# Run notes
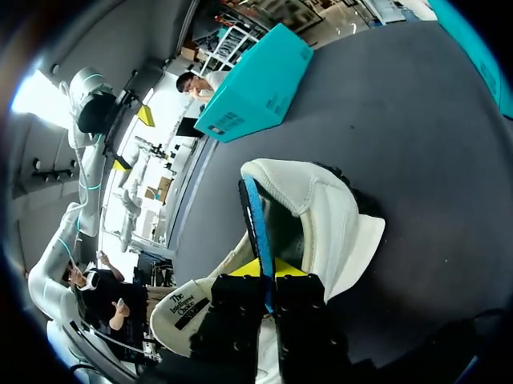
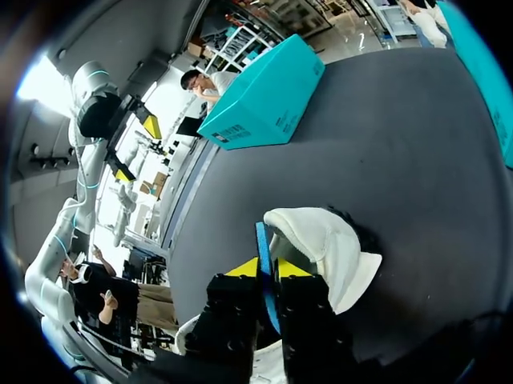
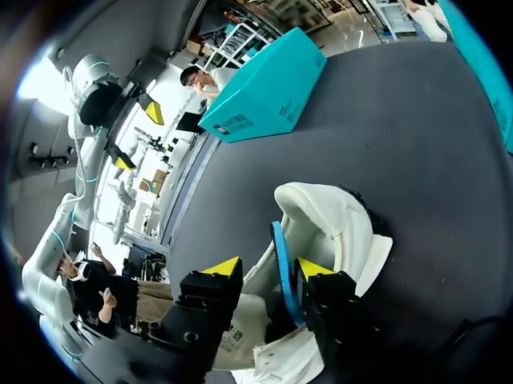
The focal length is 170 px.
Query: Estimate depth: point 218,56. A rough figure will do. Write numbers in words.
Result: One hundred nineteen inches.
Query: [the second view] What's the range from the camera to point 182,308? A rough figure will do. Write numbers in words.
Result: Sixteen inches.
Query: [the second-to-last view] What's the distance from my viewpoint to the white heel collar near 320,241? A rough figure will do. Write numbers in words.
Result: Four inches.
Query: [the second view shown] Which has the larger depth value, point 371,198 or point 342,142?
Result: Point 342,142.
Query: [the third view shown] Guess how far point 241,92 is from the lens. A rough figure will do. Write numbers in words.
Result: Ten inches.
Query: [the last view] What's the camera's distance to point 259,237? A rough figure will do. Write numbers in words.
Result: Eleven inches.
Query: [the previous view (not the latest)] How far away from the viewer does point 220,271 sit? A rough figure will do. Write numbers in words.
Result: Thirteen inches.
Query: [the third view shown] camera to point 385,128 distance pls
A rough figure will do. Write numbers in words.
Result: Seven inches.
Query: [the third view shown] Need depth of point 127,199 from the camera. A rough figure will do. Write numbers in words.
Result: Forty-four inches.
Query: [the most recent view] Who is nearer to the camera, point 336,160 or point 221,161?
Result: Point 336,160.
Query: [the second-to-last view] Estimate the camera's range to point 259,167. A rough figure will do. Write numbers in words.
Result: Fifteen inches.
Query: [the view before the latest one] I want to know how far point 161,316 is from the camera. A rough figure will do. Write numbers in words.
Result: Thirty-three inches.
